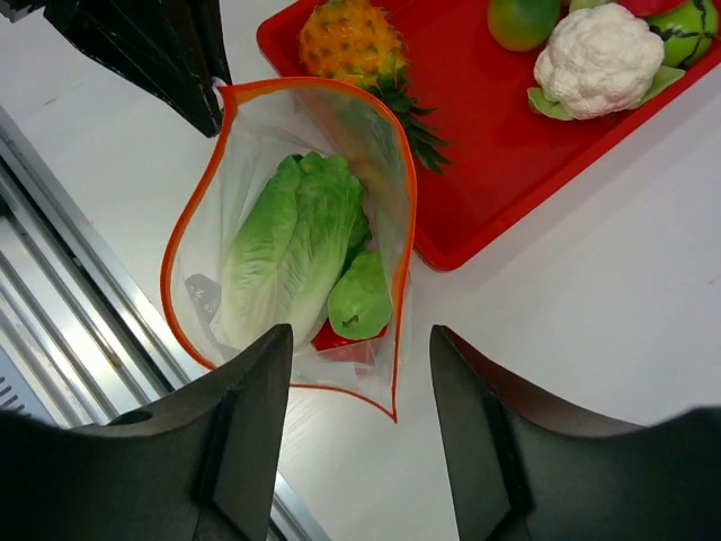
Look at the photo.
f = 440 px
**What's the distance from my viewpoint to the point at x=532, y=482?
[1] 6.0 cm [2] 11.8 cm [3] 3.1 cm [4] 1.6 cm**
[1]

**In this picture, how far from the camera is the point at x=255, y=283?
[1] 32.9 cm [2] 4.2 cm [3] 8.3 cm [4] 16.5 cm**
[1]

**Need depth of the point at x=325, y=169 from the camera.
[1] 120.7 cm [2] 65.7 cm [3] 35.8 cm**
[3]

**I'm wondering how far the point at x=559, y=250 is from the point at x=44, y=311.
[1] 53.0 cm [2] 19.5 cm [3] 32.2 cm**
[1]

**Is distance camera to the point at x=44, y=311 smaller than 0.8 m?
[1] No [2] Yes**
[2]

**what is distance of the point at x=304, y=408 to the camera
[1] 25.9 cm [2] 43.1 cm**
[2]

